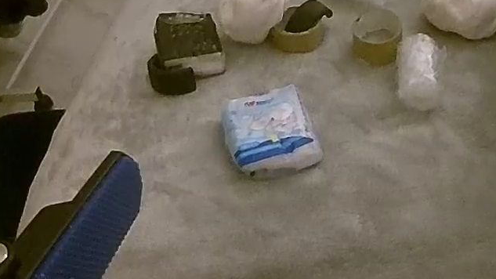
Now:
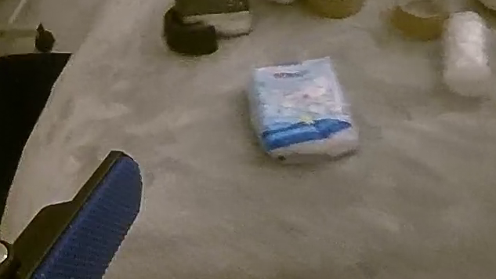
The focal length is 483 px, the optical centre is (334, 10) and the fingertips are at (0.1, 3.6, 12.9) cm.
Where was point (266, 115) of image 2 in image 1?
[237, 138]
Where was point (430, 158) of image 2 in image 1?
[388, 165]
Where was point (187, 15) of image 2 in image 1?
[168, 59]
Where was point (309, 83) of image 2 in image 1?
[276, 108]
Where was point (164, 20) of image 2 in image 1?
[148, 66]
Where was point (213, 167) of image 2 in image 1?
[196, 188]
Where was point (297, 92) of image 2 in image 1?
[265, 117]
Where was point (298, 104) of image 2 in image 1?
[265, 126]
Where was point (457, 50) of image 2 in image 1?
[408, 69]
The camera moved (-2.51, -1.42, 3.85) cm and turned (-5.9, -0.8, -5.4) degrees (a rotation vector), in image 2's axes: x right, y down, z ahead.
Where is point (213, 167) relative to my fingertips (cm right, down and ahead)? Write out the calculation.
In image 1: (196, 188)
Lens distortion: too large to triangulate
Estimated depth ≈ 26.2 cm
Right of the camera ≈ -7.0 cm
Down from the camera ≈ 9.1 cm
From the fingertips = (right, down, depth) − fingertips = (-7.0, 9.1, 26.2) − (0.1, 3.6, 12.9) = (-7.1, 5.5, 13.3) cm
If I closed now, would that point be between the fingertips? no
